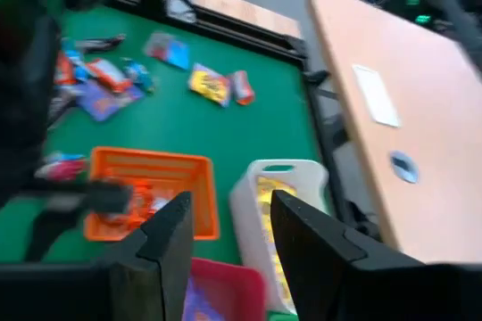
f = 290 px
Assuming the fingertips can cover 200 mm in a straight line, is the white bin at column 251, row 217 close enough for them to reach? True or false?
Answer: false
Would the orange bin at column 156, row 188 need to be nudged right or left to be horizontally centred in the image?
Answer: right
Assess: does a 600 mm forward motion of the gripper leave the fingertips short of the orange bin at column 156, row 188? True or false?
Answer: false
